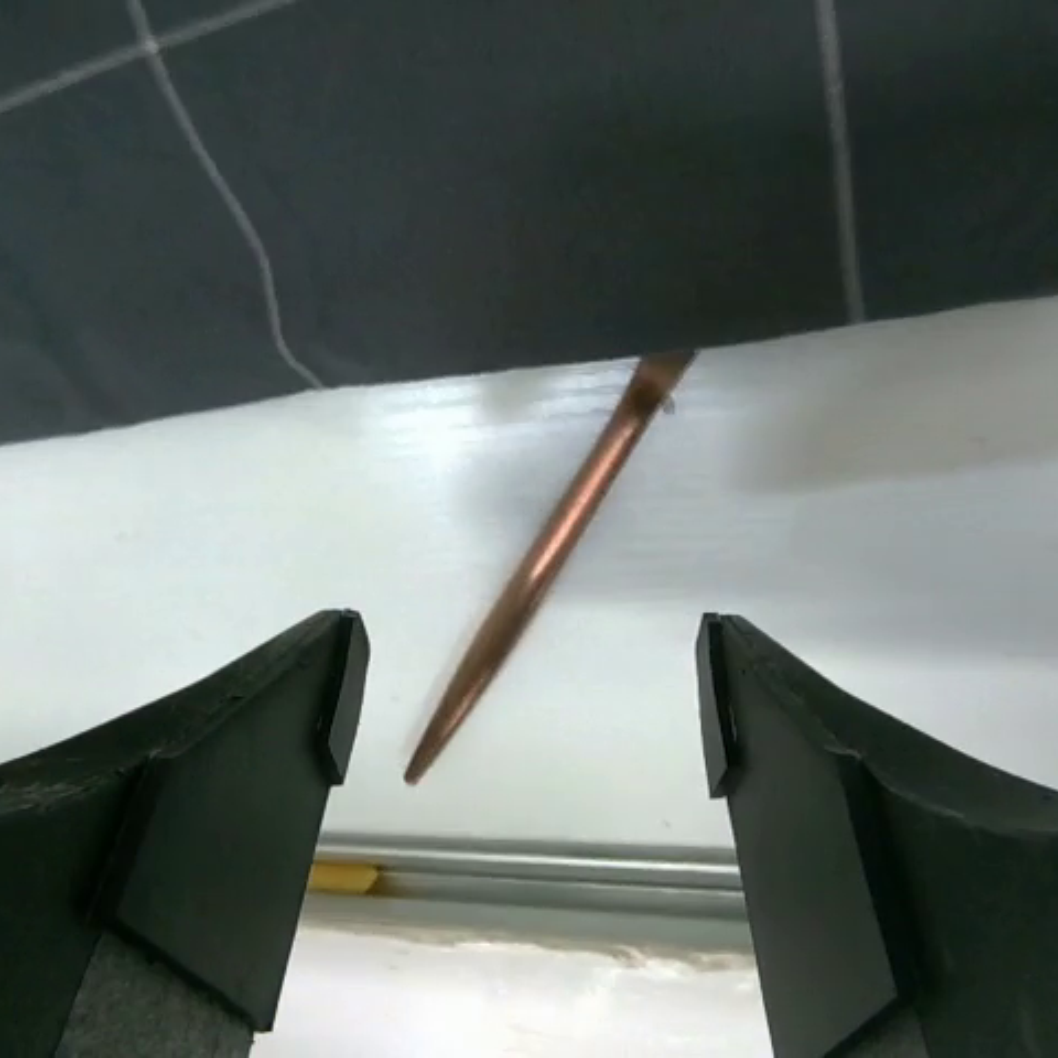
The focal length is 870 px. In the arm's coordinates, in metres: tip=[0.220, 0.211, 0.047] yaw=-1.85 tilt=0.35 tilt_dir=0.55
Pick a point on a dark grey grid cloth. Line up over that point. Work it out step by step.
Dark grey grid cloth: pixel (117, 210)
Where the gripper would land: (578, 517)
Error right in the picture ≈ -0.084 m
Error up in the picture ≈ 0.058 m
Picture right, in the arm's axes = (cos(yaw), sin(yaw)) = (cos(-1.85), sin(-1.85)) = (-0.276, -0.961)
Picture up, in the arm's axes = (-sin(yaw), cos(yaw)) = (0.961, -0.276)
Move = error right × picture right + error up × picture up = -0.084 × (-0.276, -0.961) + 0.058 × (0.961, -0.276) = (0.079, 0.065) m
New position = tip + move = (0.220, 0.211) + (0.079, 0.065) = (0.299, 0.276) m
Length of the move = √(0.079² + 0.065²) = 0.102 m
Lined up to begin with (within 0.02 m)? 0.102 ≥ 0.02, so no
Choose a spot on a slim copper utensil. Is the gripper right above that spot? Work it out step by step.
Slim copper utensil: pixel (657, 375)
Where the gripper would land: (578, 517)
Error right in the picture ≈ 0.013 m
Error up in the picture ≈ 0.033 m
Picture right, in the arm's axes = (cos(yaw), sin(yaw)) = (cos(-1.85), sin(-1.85)) = (-0.276, -0.961)
Picture up, in the arm's axes = (-sin(yaw), cos(yaw)) = (0.961, -0.276)
Move = error right × picture right + error up × picture up = 0.013 × (-0.276, -0.961) + 0.033 × (0.961, -0.276) = (0.028, -0.022) m
New position = tip + move = (0.220, 0.211) + (0.028, -0.022) = (0.248, 0.189) m
Length of the move = √(0.028² + (-0.022)²) = 0.036 m
Lined up (within 0.02 m)? 0.036 ≥ 0.02, so no
